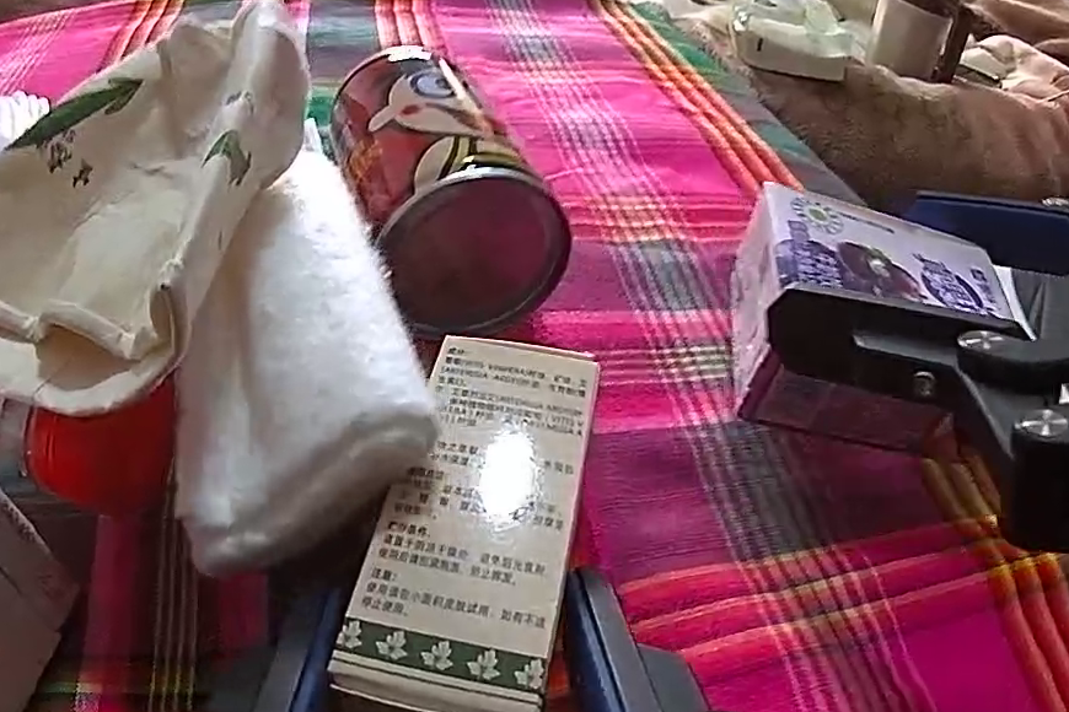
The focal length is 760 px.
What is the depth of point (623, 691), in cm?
8.5
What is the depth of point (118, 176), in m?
0.136
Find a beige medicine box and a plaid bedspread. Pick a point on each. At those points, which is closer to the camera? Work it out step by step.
Beige medicine box: pixel (471, 503), depth ≈ 11.3 cm
Plaid bedspread: pixel (778, 516), depth ≈ 16.1 cm
Depths: 11.3 < 16.1
Closer: beige medicine box
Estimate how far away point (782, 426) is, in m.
0.171
